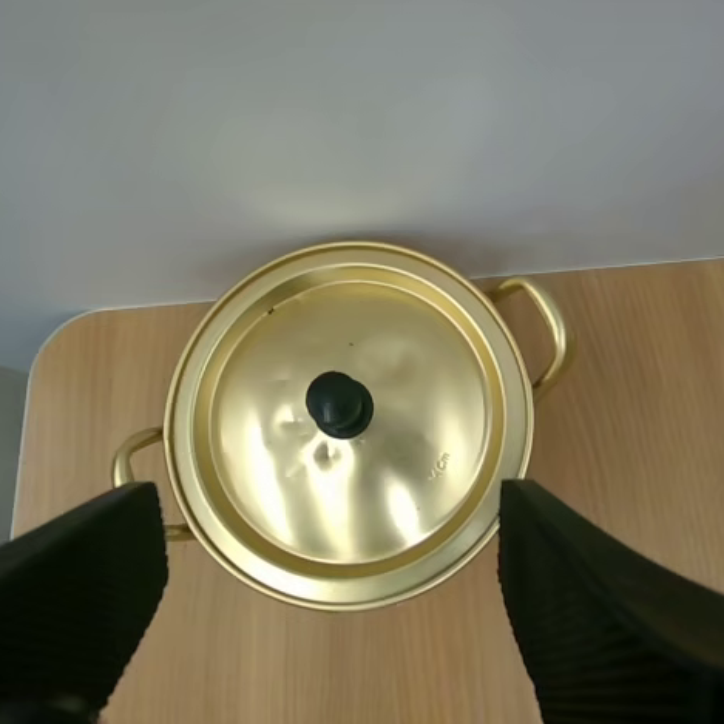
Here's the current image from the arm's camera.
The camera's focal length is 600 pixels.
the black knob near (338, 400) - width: 31 mm
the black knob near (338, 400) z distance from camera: 260 mm
